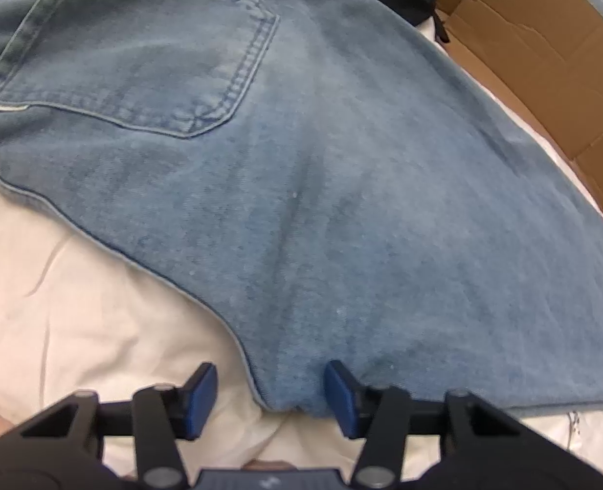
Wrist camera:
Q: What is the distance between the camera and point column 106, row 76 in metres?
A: Point column 106, row 76 appears at a camera distance of 0.174 metres.
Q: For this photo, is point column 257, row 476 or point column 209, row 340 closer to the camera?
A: In the comparison between point column 257, row 476 and point column 209, row 340, the closer to the camera is point column 257, row 476.
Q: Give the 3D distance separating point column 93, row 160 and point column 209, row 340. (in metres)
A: The straight-line distance between point column 93, row 160 and point column 209, row 340 is 0.110 metres.
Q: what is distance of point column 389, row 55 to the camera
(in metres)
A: The distance from the camera to point column 389, row 55 comes out to 0.263 metres.
